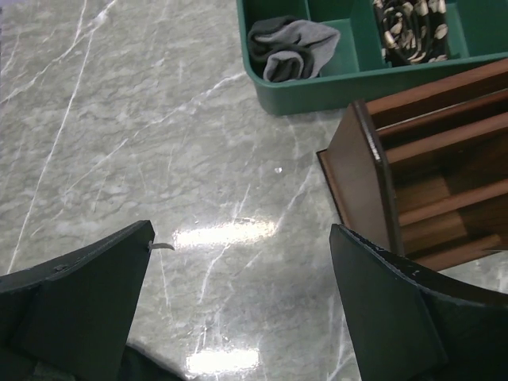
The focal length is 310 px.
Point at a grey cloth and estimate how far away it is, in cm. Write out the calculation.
Pixel: (311, 40)
Edge pixels: (248, 49), (334, 49)
Span in pixels = 334 - 248 = 86 px
Physical span ≈ 7.4 cm
Distance from the camera = focal length * physical span / span in pixels = 310 * 7.4 / 86 = 26.7 cm
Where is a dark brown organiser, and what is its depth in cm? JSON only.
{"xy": [409, 152], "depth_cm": 19.4}
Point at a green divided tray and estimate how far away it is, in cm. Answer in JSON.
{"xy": [341, 85], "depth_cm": 27.1}
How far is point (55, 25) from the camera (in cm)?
39.0
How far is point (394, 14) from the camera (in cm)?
31.2
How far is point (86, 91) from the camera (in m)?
0.37
